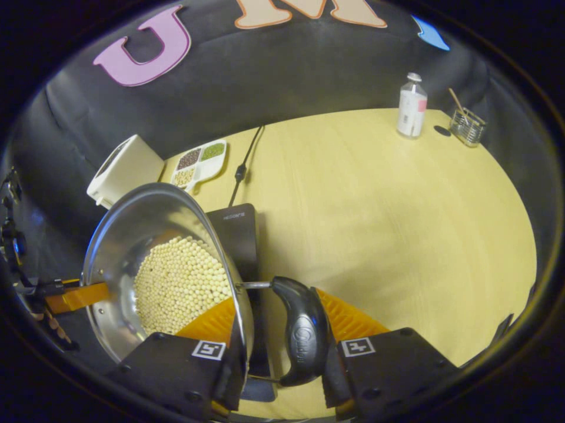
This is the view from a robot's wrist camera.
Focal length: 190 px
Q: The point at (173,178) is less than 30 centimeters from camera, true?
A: no
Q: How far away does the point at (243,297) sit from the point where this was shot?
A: The point at (243,297) sits about 10.8 centimeters away.
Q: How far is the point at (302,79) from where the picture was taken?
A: Depth: 35.8 centimeters.
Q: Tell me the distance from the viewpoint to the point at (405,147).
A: It's 33.9 centimeters away.
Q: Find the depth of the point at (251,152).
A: The depth is 43.7 centimeters.
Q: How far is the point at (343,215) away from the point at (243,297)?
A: approx 22.7 centimeters
